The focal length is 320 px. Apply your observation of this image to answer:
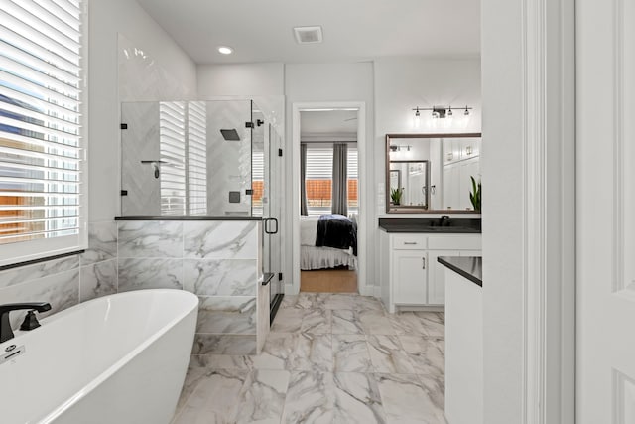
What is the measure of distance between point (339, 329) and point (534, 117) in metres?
2.42

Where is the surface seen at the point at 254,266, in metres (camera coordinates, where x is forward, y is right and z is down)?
(2.24, -0.44, 0.38)

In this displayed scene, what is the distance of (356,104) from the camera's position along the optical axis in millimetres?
3705

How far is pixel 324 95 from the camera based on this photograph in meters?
3.72

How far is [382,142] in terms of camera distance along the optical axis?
12.0ft

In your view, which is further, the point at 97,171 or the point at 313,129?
the point at 313,129

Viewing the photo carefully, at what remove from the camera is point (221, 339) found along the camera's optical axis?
7.43 feet

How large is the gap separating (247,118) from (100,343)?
1.77 m

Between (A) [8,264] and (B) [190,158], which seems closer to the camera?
(A) [8,264]

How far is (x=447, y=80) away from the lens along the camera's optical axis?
3.63 metres

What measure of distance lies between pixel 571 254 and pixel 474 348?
2.24 ft

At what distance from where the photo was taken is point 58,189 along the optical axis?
1.78 metres

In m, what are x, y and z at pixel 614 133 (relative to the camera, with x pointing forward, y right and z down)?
(0.60, 0.55, -0.15)

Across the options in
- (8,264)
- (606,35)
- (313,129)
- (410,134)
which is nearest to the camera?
(606,35)

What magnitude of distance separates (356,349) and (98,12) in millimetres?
2908

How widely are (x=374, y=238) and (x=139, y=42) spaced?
2899mm

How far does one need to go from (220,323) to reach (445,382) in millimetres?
1478

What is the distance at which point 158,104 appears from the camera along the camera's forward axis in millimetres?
2570

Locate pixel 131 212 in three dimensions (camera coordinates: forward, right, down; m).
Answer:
(2.35, -1.35, 0.00)

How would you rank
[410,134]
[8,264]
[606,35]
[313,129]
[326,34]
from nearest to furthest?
[606,35] < [8,264] < [326,34] < [410,134] < [313,129]

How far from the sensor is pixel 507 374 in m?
0.86

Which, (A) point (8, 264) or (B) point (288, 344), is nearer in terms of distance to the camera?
(A) point (8, 264)

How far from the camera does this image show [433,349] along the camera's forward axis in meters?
2.42
